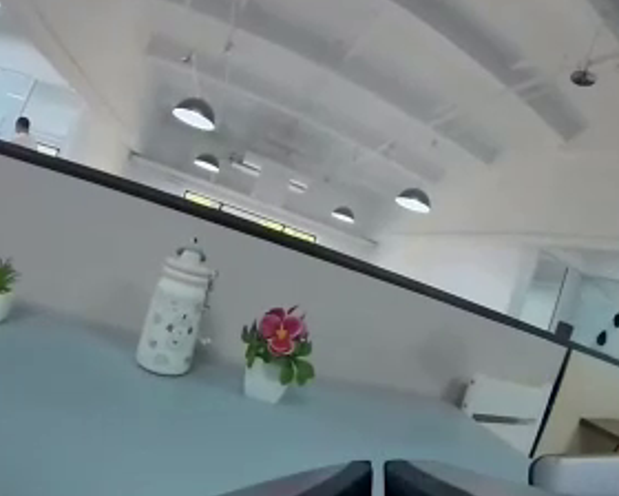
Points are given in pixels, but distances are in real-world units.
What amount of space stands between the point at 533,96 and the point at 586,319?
3475mm

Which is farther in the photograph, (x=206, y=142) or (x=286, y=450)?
(x=206, y=142)

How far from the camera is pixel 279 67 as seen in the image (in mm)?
4446

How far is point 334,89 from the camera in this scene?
14.980 ft

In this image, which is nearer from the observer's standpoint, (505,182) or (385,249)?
(505,182)

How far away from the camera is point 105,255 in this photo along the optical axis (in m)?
0.55

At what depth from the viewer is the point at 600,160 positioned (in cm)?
313.6

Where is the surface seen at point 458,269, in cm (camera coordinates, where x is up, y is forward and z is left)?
(-28.3, 474.8, -226.3)

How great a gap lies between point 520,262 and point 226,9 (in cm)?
486.8

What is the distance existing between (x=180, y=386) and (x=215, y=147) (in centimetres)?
609.7

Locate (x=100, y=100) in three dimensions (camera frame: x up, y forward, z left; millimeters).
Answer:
(2007, 4176, 2822)

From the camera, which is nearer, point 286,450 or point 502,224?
point 286,450

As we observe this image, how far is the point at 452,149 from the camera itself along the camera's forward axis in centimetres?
483.4

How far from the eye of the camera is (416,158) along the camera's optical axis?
5.44 m

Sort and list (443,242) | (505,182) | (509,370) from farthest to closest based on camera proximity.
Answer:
(443,242) > (505,182) > (509,370)

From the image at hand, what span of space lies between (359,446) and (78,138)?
518.1cm

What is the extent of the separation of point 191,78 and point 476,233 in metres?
5.00

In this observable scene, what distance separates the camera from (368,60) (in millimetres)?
3948

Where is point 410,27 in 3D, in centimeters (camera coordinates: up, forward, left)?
(235.8, 317.0, -96.4)

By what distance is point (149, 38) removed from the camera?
14.225ft

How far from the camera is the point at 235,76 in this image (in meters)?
4.90

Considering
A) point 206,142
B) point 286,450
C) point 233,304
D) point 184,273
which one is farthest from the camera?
point 206,142

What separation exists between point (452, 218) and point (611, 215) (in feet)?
8.29
